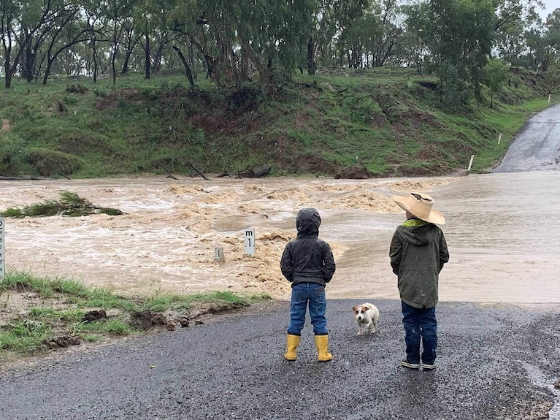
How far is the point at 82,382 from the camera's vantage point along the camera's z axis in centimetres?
511

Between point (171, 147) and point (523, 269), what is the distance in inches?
1195

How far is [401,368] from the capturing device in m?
5.37

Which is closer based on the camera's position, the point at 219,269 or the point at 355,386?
the point at 355,386

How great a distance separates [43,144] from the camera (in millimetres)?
35491

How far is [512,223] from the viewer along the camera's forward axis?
16954 mm

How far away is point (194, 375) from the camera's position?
5.26 meters

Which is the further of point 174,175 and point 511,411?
point 174,175

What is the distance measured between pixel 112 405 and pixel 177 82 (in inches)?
1738

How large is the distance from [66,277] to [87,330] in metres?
3.61

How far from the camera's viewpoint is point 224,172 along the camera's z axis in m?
36.1

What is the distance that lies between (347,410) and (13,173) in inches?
1283

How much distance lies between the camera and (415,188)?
93.1 feet

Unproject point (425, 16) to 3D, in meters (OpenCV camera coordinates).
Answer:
(12.61, -16.80, 48.86)

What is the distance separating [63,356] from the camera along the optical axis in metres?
5.82

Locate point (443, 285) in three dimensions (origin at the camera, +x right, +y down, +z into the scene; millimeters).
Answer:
(2831, 1302, 9751)

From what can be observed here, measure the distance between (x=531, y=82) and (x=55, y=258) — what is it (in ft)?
259

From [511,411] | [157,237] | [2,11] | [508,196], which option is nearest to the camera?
[511,411]

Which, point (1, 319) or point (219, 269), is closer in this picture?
point (1, 319)

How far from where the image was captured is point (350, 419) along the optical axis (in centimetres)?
429

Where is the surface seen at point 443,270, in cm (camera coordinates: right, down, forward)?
(310, 115, 1069)

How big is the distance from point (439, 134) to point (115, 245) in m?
33.0

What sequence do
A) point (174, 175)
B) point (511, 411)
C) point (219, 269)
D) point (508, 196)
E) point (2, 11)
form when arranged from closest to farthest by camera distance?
point (511, 411) < point (219, 269) < point (508, 196) < point (174, 175) < point (2, 11)
